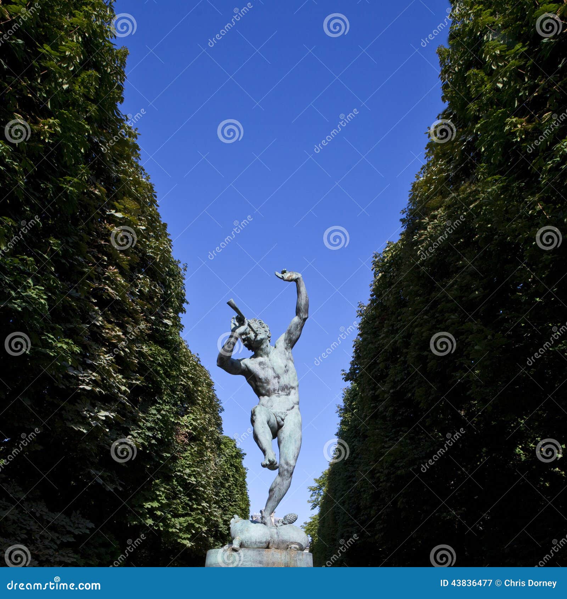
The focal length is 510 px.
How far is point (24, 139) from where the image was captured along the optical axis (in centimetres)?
902

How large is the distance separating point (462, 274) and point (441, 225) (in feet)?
8.60

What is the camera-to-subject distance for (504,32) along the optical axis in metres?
10.3

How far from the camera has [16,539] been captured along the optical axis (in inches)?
378

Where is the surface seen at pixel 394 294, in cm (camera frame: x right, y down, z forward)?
(422, -18, 1955)

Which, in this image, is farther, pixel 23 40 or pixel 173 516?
pixel 173 516

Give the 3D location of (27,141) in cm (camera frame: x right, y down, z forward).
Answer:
(-455, -281, 914)

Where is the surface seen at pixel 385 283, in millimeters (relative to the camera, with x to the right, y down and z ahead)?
(4234, -655, 21328)

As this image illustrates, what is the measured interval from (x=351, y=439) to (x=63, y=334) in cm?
2096

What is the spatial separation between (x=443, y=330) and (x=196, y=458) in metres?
14.4

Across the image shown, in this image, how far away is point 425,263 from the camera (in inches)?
630

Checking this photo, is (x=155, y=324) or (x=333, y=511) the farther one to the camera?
(x=333, y=511)

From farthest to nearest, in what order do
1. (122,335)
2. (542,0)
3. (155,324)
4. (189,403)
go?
1. (189,403)
2. (155,324)
3. (122,335)
4. (542,0)

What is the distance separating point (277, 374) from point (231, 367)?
25.9 inches

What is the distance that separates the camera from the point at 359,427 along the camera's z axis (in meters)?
24.0

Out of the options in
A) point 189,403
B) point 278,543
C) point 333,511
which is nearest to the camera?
point 278,543

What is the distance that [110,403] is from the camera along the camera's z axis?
12891 mm

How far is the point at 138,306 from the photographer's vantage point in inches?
595

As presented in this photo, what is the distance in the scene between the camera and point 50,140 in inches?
376

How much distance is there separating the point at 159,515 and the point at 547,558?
37.2 ft

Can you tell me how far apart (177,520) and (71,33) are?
1545 cm

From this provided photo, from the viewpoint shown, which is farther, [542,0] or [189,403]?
[189,403]

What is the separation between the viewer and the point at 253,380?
7270 mm
